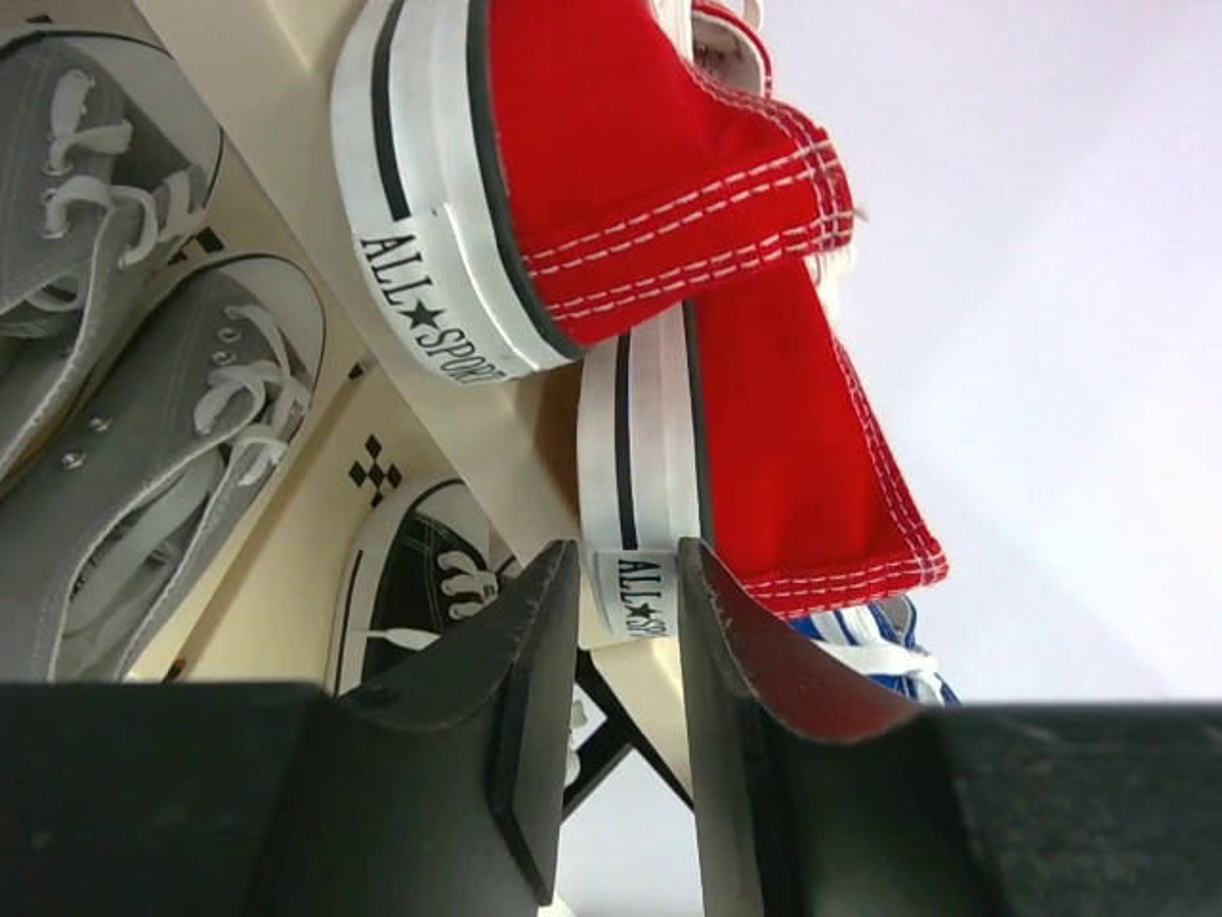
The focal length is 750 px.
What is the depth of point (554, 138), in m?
0.112
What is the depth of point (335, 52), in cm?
13.0
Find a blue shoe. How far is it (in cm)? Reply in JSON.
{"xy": [871, 639], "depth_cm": 27.3}
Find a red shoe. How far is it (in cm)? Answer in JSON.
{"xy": [548, 180], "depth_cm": 11.2}
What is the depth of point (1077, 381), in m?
0.435
